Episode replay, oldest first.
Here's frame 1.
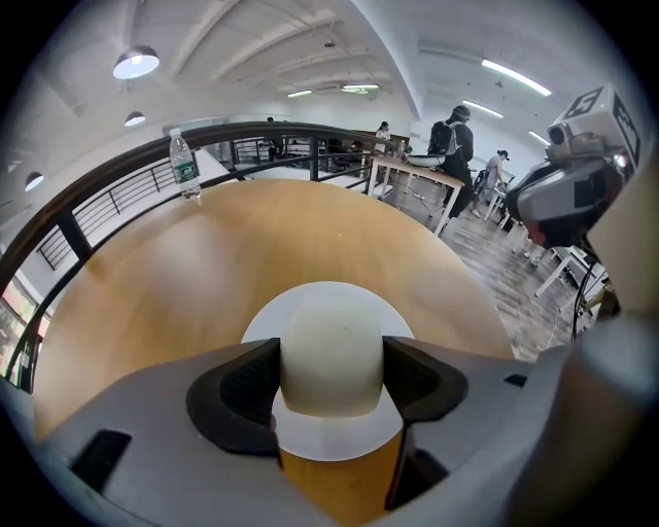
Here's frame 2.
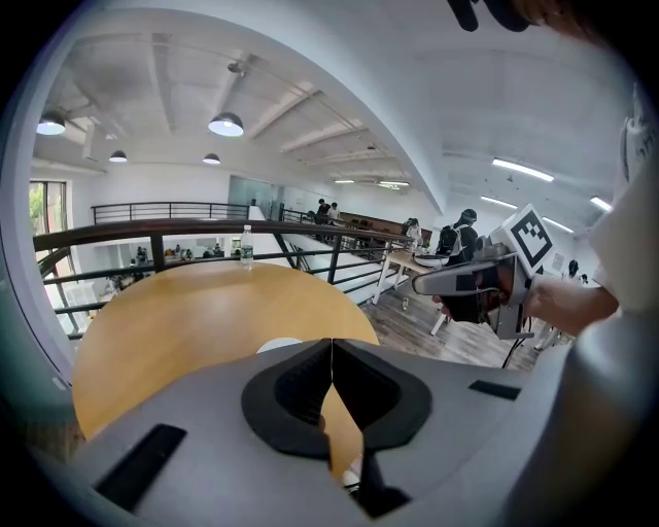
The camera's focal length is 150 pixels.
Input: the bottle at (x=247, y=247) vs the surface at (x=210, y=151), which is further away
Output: The surface at (x=210, y=151)
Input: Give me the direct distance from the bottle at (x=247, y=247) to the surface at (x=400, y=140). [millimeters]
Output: About 2079 millimeters
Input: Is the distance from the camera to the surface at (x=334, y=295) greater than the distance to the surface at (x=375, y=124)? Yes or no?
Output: No
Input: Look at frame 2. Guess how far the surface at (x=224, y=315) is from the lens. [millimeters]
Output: About 423 millimeters
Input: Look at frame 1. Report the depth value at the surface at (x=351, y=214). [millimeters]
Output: About 314 millimeters
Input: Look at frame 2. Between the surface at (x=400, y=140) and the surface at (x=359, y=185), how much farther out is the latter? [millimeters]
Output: About 4932 millimeters
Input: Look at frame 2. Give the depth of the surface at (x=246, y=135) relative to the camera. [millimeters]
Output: About 4222 millimeters
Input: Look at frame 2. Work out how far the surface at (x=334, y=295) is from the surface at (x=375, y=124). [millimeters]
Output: About 1738 millimeters
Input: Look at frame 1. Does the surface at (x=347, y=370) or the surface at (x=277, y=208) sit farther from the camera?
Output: The surface at (x=277, y=208)
